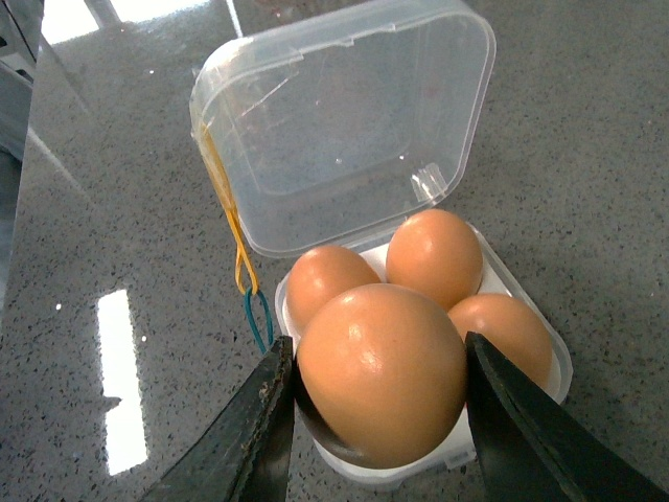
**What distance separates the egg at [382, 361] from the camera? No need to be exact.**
3 inches.

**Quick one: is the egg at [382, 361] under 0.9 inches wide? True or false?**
False.

